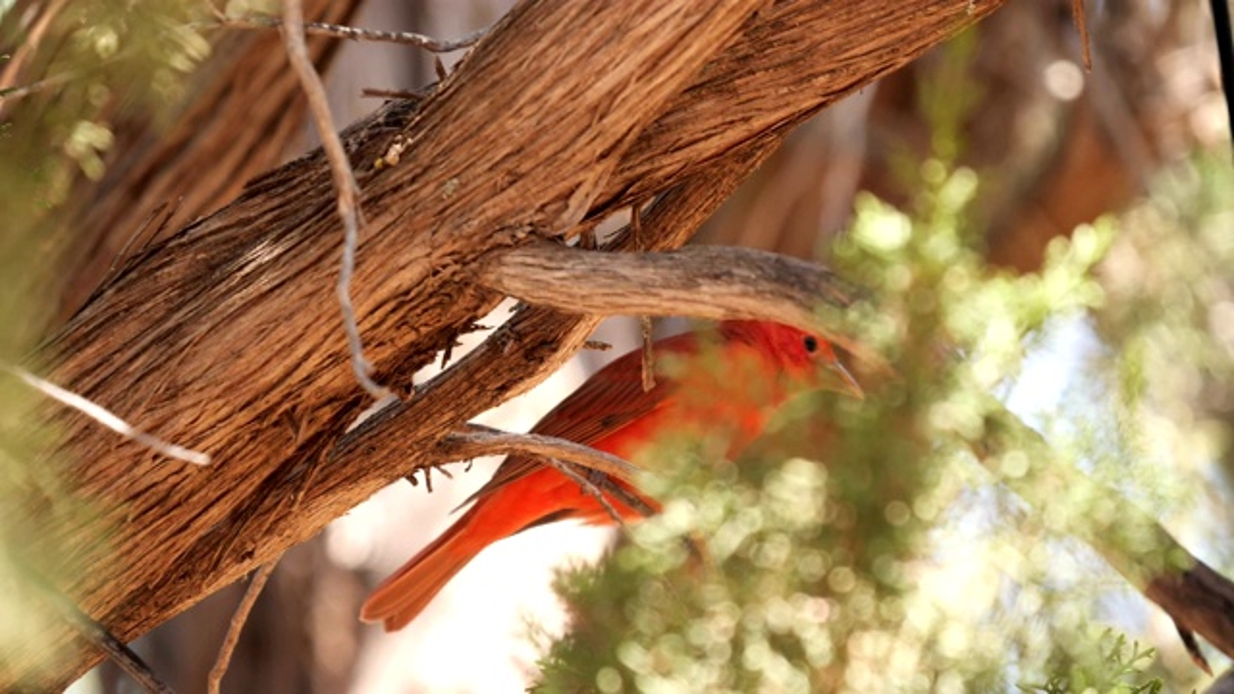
Looking at point x=687, y=471 and the thin twig seen at x=353, y=33, the one further back is the thin twig seen at x=353, y=33.
The vector from the thin twig seen at x=353, y=33 to the dry stick seen at x=681, y=288 has a length of 0.175 m.
The dry stick seen at x=681, y=288 appears at a camera distance of 0.855 m.
The z-distance from the camera to point x=1069, y=284 is 0.778 m.
Point x=897, y=342 is at a depth of 0.793 m.
The camera sees point x=965, y=417 at a depth of 0.780 m.
The vector from point x=965, y=417 to point x=687, y=471 has a length of 0.087 m.
The 3D distance between point x=1069, y=284 and point x=897, y=342 comes to 0.053 m.
